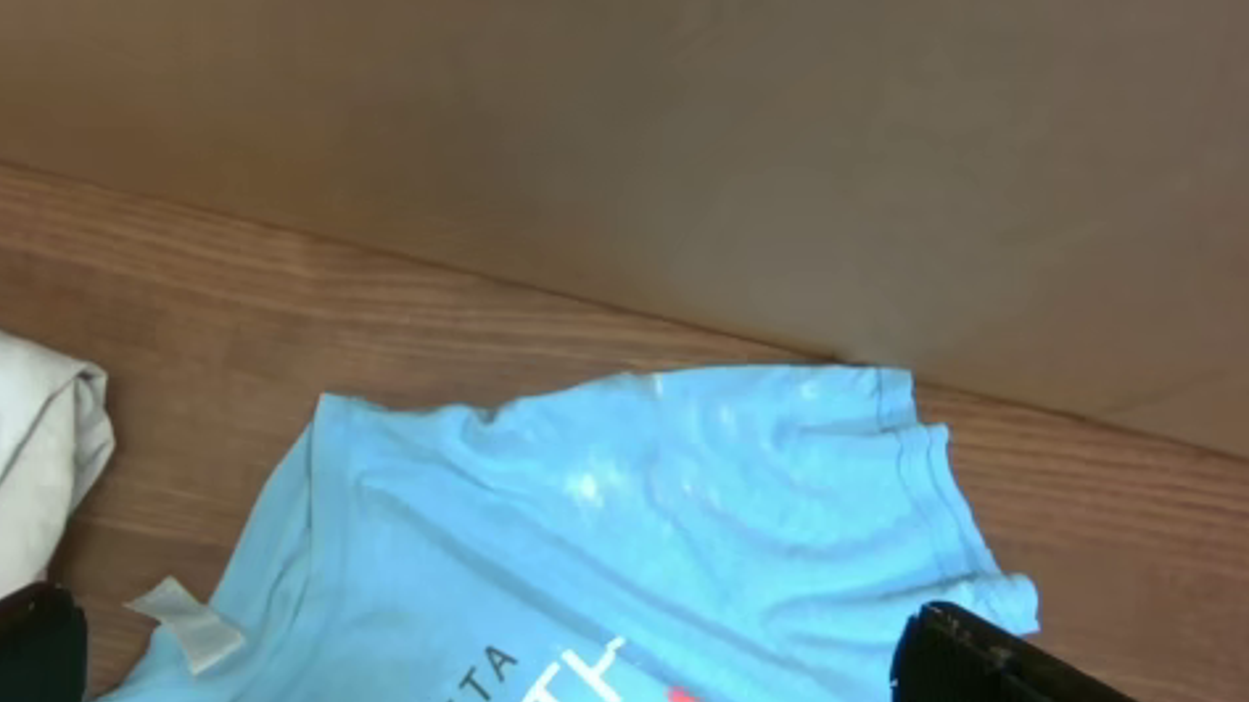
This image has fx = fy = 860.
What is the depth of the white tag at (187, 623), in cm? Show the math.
Actual size: about 4.3 cm
Opposite edges: (155, 589), (221, 658)
Size in the image = sqrt((221 - 155)^2 + (658 - 589)^2) = 95 px
Distance = focal length * actual size / size in the image = 860 * 4.3 / 95 = 38.9 cm
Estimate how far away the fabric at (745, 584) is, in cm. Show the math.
Actual size: about 39.2 cm
Opposite edges: (220, 584), (1031, 584)
Size in the image = 1031 - 220 = 811 px
Distance = focal length * actual size / size in the image = 860 * 39.2 / 811 = 41.6 cm
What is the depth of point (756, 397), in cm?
44.7
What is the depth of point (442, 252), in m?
0.439
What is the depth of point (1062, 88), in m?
0.239
